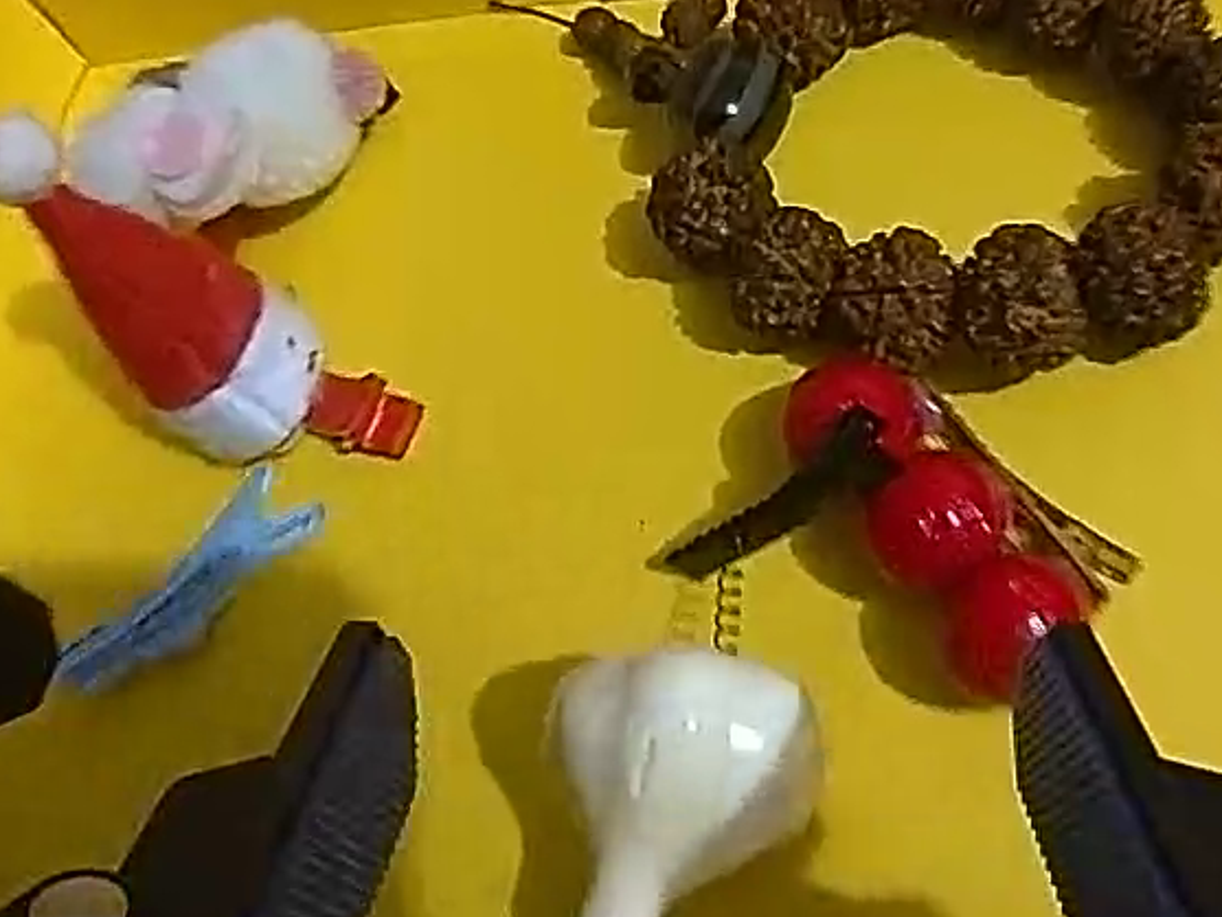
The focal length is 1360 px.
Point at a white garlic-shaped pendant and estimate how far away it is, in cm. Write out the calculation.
Location: (676, 795)
Endpoints: (580, 818), (818, 794)
Apparent span = √((818 - 580)² + (818 - 794)²) = 239 px
Physical span ≈ 2.8 cm
Distance = focal length · physical span / apparent span = 1360 · 2.8 / 239 = 15.9 cm
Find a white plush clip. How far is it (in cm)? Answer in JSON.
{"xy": [249, 137], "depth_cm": 22.8}
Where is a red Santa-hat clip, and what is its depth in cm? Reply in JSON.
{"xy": [172, 312], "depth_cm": 20.5}
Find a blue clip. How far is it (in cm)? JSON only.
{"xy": [183, 608], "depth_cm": 21.0}
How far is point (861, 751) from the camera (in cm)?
17.0
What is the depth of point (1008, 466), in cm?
17.7
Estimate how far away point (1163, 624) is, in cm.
16.6
